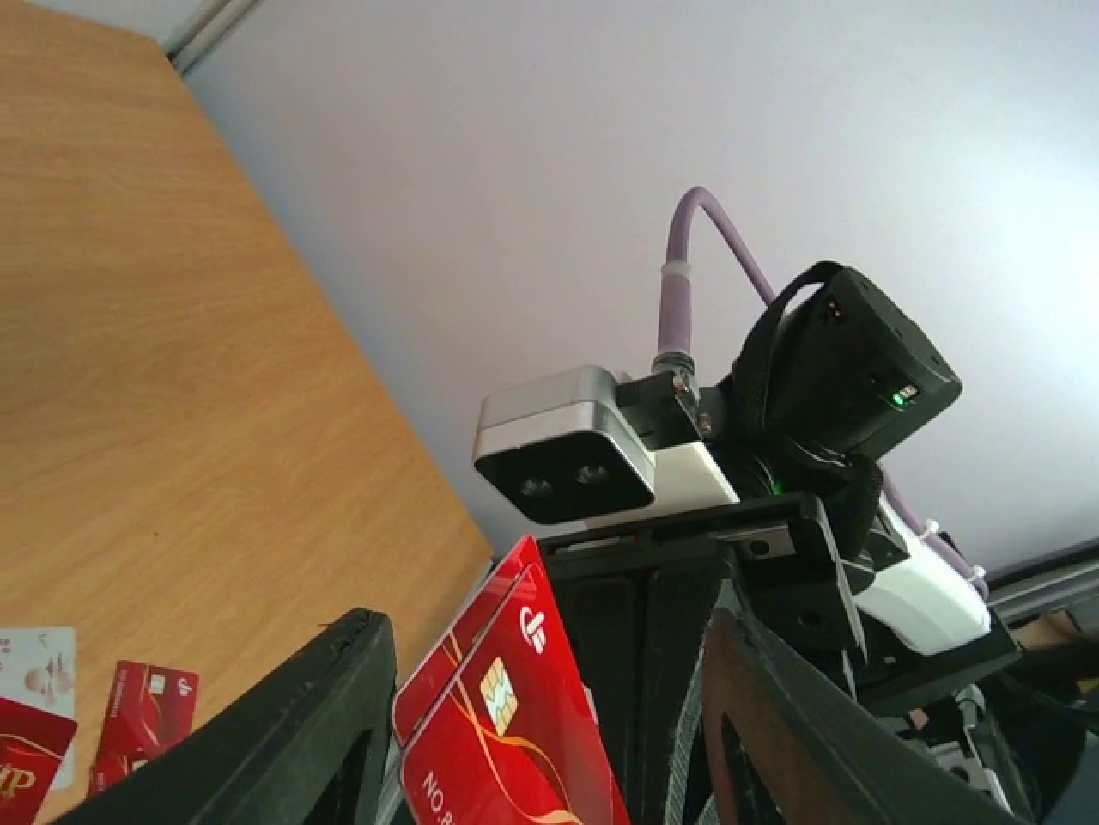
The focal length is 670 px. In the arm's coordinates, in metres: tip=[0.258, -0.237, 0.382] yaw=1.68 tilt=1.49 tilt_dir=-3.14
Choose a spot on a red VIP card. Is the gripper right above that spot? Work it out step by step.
Red VIP card: at (418, 695)
Spot straight below the gripper: (442, 694)
Gap right in the image: about -0.005 m
Gap up in the image: about -0.002 m
Image right, in the arm's axes = (cos(yaw), sin(yaw)) = (cos(1.68), sin(1.68)) = (-0.109, 0.994)
Image up, in the arm's axes = (-sin(yaw), cos(yaw)) = (-0.994, -0.109)
Move = gap right * image right + gap up * image up = -0.005 * (-0.109, 0.994) + (-0.002) * (-0.994, -0.109) = (0.003, -0.005) m
Target = tip + move = (0.258, -0.237) + (0.003, -0.005) = (0.261, -0.242) m
Distance to move = sqrt(0.003^2 + (-0.005)^2) = 0.006 m
Lined up (within 0.02 m)? 0.006 < 0.02, so yes
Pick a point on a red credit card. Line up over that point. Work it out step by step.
Red credit card: at (150, 705)
Spot straight below the gripper: (442, 694)
Gap right in the image: about 0.091 m, ignoring height (the point only appears left of the landing spot because of the viewpoint)
Gap up in the image: about 0.174 m
Image right, in the arm's axes = (cos(yaw), sin(yaw)) = (cos(1.68), sin(1.68)) = (-0.109, 0.994)
Image up, in the arm's axes = (-sin(yaw), cos(yaw)) = (-0.994, -0.109)
Move = gap right * image right + gap up * image up = 0.091 * (-0.109, 0.994) + 0.174 * (-0.994, -0.109) = (-0.183, 0.071) m
Target = tip + move = (0.258, -0.237) + (-0.183, 0.071) = (0.075, -0.166) m
Distance to move = sqrt((-0.183)^2 + 0.071^2) = 0.196 m
Lined up before the move (within 0.02 m)? 0.196 >= 0.02, so no
